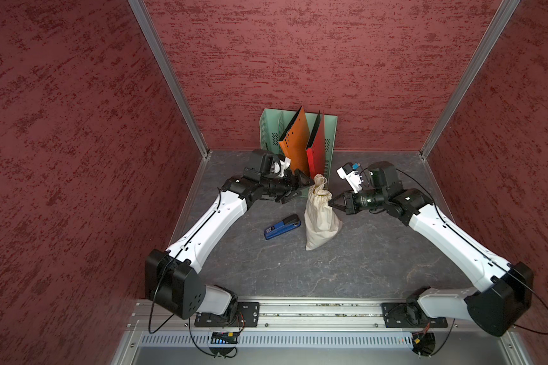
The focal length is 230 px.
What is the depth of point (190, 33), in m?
0.823
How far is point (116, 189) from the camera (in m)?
0.688
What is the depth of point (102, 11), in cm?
63.8
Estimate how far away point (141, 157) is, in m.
0.790
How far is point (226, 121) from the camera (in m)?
1.123
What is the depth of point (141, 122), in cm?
79.5
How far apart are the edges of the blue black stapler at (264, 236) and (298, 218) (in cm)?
15.4
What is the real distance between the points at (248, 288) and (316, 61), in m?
0.876
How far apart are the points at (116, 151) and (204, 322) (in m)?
0.596
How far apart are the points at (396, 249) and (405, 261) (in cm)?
5.2
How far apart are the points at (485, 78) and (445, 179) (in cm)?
45.4
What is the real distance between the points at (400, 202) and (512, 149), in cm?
51.8
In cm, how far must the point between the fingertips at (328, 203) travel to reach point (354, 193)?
10.5
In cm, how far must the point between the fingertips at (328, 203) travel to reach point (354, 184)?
11.0
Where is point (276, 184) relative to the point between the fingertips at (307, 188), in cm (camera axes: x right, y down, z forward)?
-9.0, -1.8, -9.9
